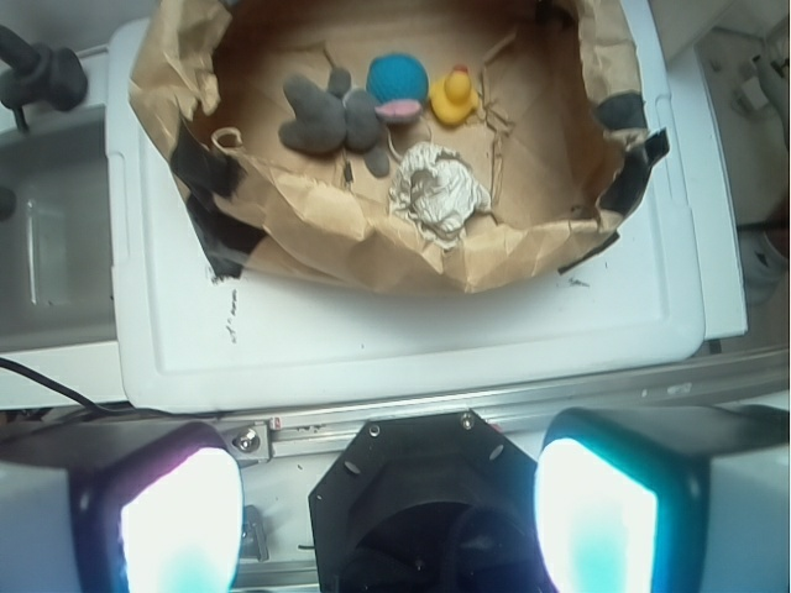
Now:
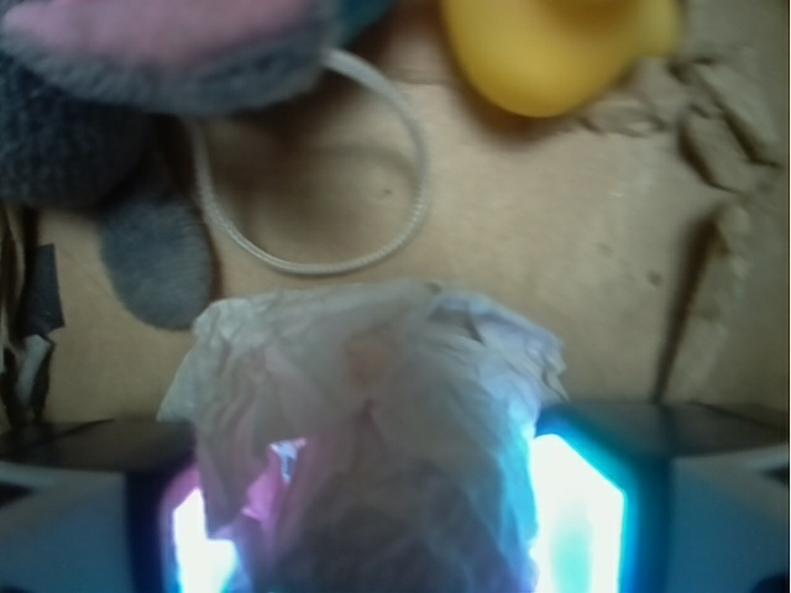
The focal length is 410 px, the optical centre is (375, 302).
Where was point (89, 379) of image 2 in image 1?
[362, 189]
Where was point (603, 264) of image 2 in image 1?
[473, 151]
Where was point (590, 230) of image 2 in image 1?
[469, 144]
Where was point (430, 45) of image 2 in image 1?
[430, 112]
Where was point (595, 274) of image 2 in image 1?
[472, 153]
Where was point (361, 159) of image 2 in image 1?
[419, 136]
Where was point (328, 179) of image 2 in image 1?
[413, 141]
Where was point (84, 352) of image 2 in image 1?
[361, 183]
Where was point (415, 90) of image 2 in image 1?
[428, 121]
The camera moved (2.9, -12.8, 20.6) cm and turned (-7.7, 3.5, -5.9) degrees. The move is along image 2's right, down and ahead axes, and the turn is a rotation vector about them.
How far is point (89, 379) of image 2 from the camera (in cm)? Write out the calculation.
Match in image 1: (362, 189)
Lens distortion: too large to triangulate
Depth ≈ 6.1 cm
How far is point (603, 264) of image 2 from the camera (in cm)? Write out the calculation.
Match in image 1: (473, 151)
Lens distortion: small
Corrected for the turn = (473, 151) rotated by (7.7, -3.5, 5.9) degrees = (470, 98)
Shift in y = 98 - 264 = -166 px
Pixels from centre = 98 - 302 = -204 px
Depth = (focal length * move down - pixels from centre * move ahead) / shift = (410 * (-12.8) - (-204) * 20.6) / (-166) = (-5248 - (-4202.4)) / (-166) = -1045.6 / (-166) = 6.3 cm
